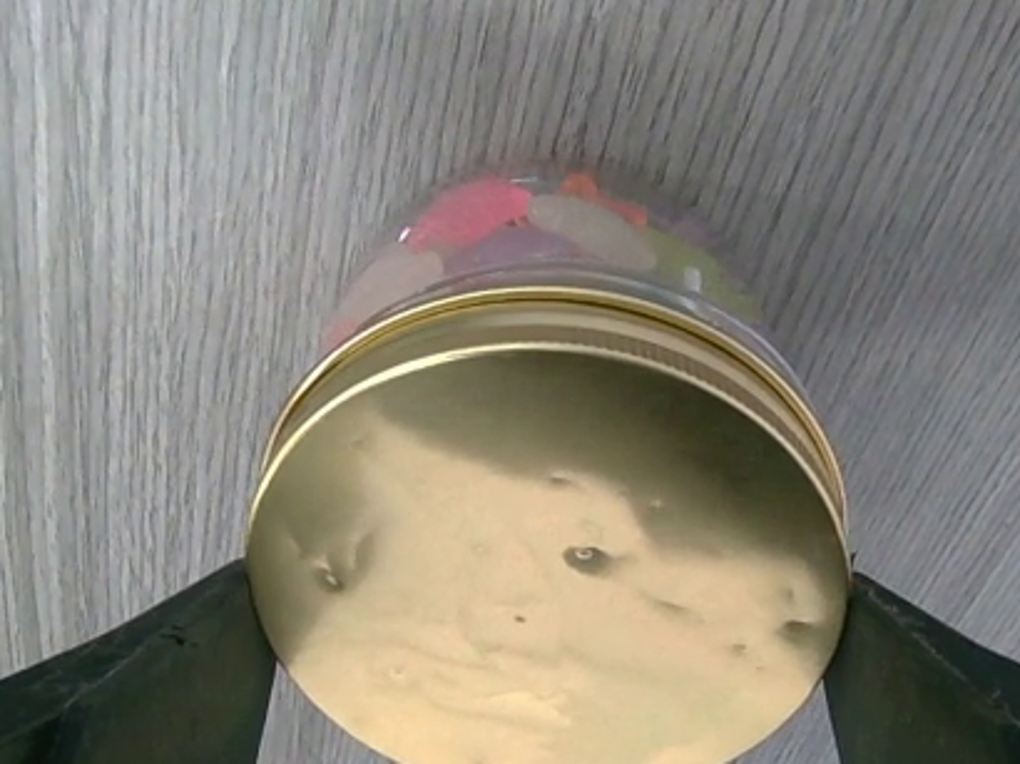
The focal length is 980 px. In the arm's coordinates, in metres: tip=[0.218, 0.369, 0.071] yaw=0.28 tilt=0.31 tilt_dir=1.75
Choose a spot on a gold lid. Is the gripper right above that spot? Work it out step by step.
Gold lid: pixel (548, 558)
Going straight down, the gripper lands at: (552, 586)
Offset right in the image ≈ 0.000 m
Offset up in the image ≈ 0.019 m
Image right, in the arm's axes = (cos(yaw), sin(yaw)) = (cos(0.28), sin(0.28)) = (0.961, 0.276)
Image up, in the arm's axes = (-sin(yaw), cos(yaw)) = (-0.276, 0.961)
Move = offset right · image right + offset up · image up = 0.000 · (0.961, 0.276) + 0.019 · (-0.276, 0.961) = (-0.005, 0.018) m
New position = tip + move = (0.218, 0.369) + (-0.005, 0.018) = (0.213, 0.387) m
Length of the move = √((-0.005)² + 0.018²) = 0.019 m
Lined up (within 0.02 m)? 0.019 < 0.02, so yes
